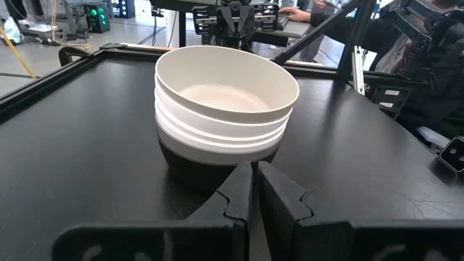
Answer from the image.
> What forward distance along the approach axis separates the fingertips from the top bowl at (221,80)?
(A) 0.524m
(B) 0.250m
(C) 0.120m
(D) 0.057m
B
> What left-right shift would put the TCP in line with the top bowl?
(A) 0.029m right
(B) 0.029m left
B
